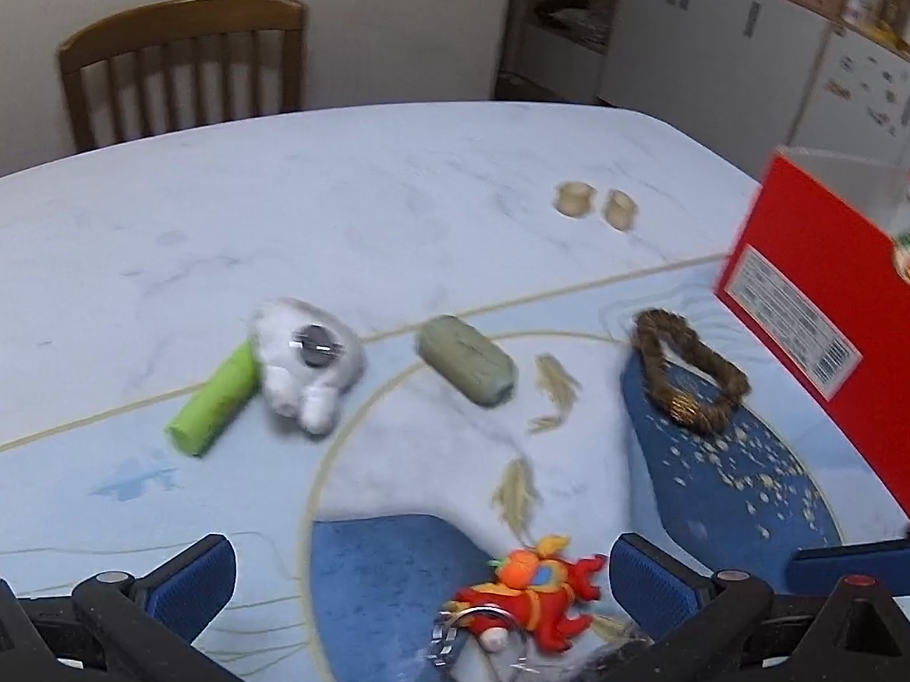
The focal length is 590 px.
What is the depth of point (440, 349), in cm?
26.4
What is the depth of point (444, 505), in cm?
22.7
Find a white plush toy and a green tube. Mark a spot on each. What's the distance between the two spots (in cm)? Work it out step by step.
White plush toy: pixel (310, 357), depth ≈ 23.4 cm
Green tube: pixel (206, 413), depth ≈ 22.5 cm
Difference in the image plane ≈ 4.8 cm
Depth difference = 23.4 − 22.5 = 0.9 cm
Distance = √(difference in the image plane² + depth difference²) = √(4.8² + 0.9²) = 4.9 cm
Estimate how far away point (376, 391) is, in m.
0.263
